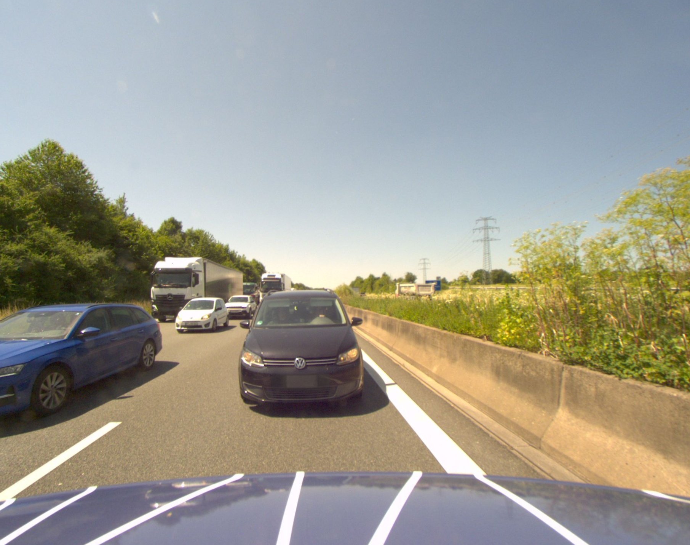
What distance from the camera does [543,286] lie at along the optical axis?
4050 millimetres

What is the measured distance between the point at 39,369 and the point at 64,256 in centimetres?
2386

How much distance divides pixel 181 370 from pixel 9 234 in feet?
71.2

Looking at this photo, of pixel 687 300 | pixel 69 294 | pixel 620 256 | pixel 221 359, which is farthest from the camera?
pixel 69 294

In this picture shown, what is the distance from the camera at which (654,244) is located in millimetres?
2906

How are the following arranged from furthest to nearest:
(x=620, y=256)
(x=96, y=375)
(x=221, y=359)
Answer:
1. (x=221, y=359)
2. (x=96, y=375)
3. (x=620, y=256)

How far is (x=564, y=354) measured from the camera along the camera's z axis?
12.2 ft

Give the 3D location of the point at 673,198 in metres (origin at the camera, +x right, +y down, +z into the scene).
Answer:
(2.53, -0.56, 3.14)

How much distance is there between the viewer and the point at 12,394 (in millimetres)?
3515

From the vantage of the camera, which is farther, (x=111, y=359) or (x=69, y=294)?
(x=69, y=294)

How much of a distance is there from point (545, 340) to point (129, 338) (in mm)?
6625

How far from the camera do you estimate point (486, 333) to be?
572cm

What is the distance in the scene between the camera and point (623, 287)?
3.24 metres

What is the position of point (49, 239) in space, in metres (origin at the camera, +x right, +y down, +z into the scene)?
(-20.83, -2.39, 22.03)

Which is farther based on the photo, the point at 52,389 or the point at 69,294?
the point at 69,294

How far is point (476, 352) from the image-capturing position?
5241 millimetres

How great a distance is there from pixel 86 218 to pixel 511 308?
33.0 meters

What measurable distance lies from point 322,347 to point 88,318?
4065mm

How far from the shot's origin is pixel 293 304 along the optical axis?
6.01 metres

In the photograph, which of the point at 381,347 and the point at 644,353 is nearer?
the point at 644,353

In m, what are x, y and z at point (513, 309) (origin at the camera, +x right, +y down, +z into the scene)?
(2.64, 0.62, 5.93)

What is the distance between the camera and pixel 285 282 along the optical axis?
40252 mm

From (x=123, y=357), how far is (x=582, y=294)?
6.89 m
